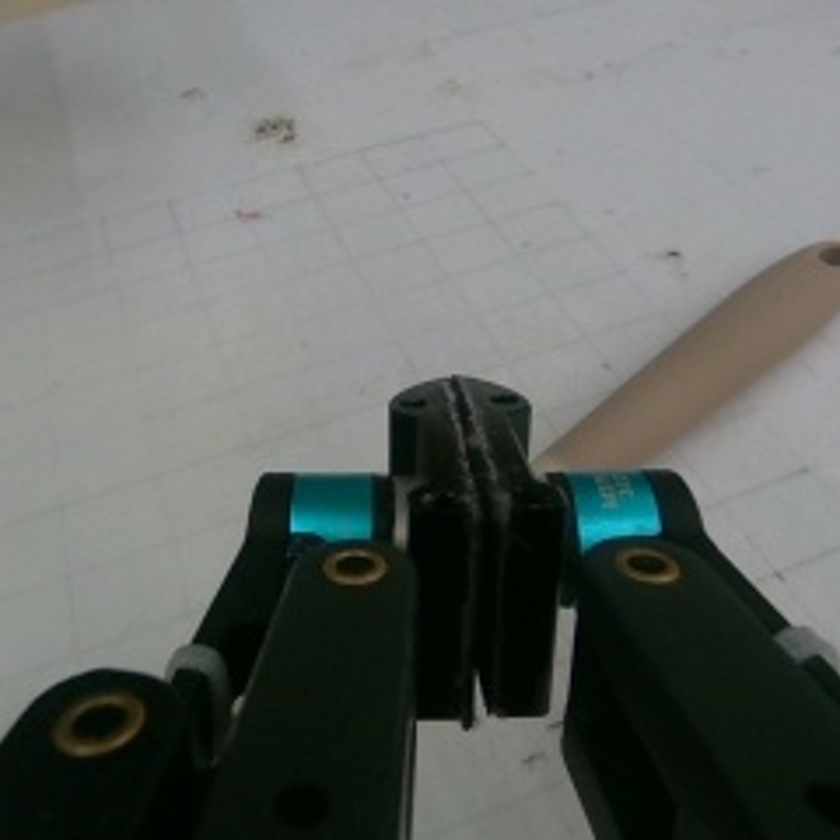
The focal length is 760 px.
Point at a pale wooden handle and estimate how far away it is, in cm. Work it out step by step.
Position in the image: (764, 323)
Endpoints: (681, 336), (727, 397)
Size in the image = sqrt((727 - 681)**2 + (397 - 336)**2) = 76 px
Physical size ~ 1.8 cm
Depth = focal length * physical size / size in the image = 760 * 1.8 / 76 = 18.0 cm
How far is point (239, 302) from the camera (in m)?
0.229
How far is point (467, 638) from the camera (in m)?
0.077
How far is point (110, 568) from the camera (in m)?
0.172
